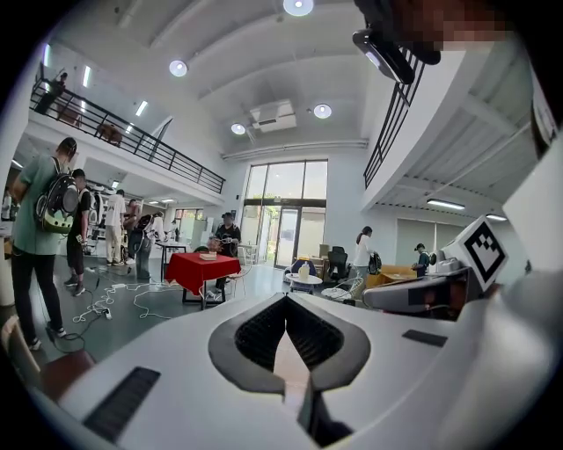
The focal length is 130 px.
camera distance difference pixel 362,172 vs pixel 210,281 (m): 1.41
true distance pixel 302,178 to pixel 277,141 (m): 1.85
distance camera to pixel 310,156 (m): 4.76
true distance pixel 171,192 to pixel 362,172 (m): 6.94
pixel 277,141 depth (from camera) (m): 4.86
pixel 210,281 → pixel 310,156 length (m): 5.19
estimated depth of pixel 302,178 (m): 4.99
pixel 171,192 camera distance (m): 4.07
